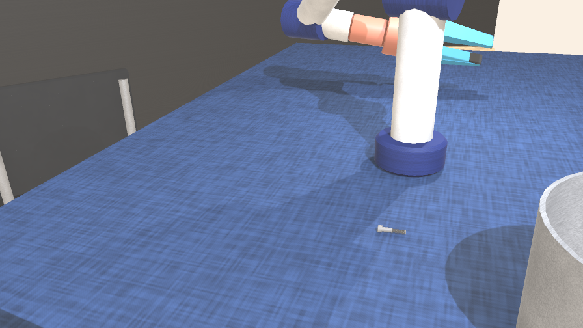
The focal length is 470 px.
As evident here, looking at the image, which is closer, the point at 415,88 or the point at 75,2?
the point at 415,88

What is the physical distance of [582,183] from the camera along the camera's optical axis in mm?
309

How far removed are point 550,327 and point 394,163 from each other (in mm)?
285

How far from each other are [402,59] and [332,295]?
0.872 ft

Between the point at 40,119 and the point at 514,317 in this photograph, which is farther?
the point at 40,119

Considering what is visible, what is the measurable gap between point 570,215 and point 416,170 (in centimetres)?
20.6

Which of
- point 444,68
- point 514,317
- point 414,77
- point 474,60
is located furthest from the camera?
point 444,68

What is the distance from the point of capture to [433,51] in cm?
48.0

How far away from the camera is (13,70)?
2.465m

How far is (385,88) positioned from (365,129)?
223 mm

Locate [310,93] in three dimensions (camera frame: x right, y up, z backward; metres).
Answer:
(0.033, 0.124, -0.835)

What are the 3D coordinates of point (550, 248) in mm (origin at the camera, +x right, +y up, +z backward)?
(134, -44, -244)

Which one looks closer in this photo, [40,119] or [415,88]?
[415,88]

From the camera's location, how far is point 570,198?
1.017 ft

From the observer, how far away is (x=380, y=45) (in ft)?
2.469

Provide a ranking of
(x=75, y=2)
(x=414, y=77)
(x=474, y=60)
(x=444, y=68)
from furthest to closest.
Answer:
(x=75, y=2) → (x=444, y=68) → (x=474, y=60) → (x=414, y=77)

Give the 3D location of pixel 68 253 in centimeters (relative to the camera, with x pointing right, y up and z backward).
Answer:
(-18.8, -7.6, -40.1)

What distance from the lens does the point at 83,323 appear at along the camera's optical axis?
0.324 metres

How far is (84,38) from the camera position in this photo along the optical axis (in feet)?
8.594

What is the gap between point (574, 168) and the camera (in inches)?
21.13

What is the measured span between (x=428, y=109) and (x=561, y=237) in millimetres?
218

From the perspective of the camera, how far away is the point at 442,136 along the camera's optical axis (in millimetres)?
536

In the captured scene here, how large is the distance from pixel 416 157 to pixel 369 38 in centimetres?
30.4
